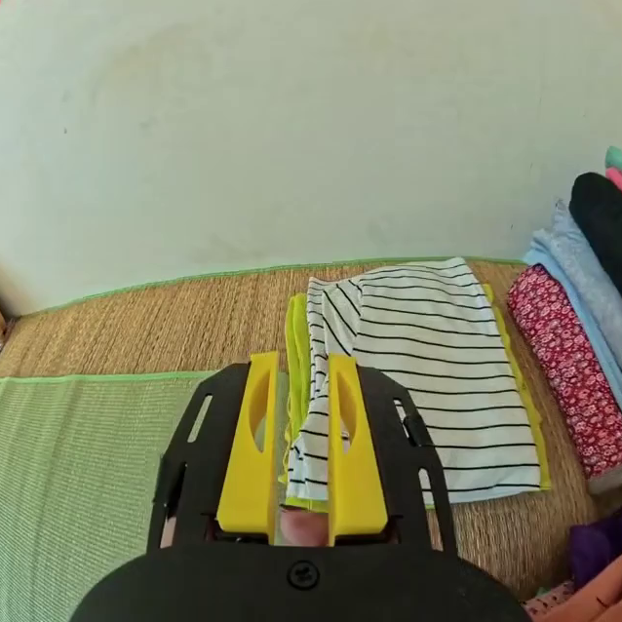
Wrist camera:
By how much does the camera's distance to pixel (129, 327) exceed its distance to pixel (365, 343) in inches? Roughly is fine.
7in
Compute the depth of pixel (375, 423) in camera coordinates. Answer in inches. Roughly is fine.
3in
Camera distance of pixel (314, 354) in inches? Roughly is fine.
12in
How far do you reckon pixel (129, 327) is from pixel (520, 475) in inches? Roughly is fine.
26in
Quick one: depth of pixel (487, 540) in inches? Roughly is fine.
7in
